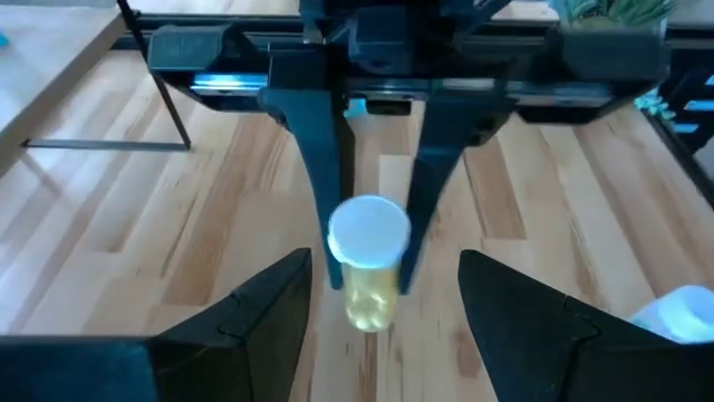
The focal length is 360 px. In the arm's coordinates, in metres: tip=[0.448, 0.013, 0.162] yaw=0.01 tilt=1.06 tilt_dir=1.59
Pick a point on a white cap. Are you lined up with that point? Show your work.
White cap: pixel (370, 227)
Spot straight below the gripper: (392, 267)
Offset right in the image ≈ -0.007 m
Offset up in the image ≈ 0.012 m
Image right, in the arm's axes = (cos(yaw), sin(yaw)) = (cos(0.01), sin(0.01)) = (1.000, 0.010)
Image up, in the arm's axes = (-sin(yaw), cos(yaw)) = (-0.010, 1.000)
Move = offset right × image right + offset up × image up = -0.007 × (1.000, 0.010) + 0.012 × (-0.010, 1.000) = (-0.007, 0.012) m
Target = tip + move = (0.448, 0.013) + (-0.007, 0.012) = (0.441, 0.025) m
Length of the move = √((-0.007)² + 0.012²) = 0.014 m
Lined up (within 0.02 m)? 0.014 < 0.02, so yes
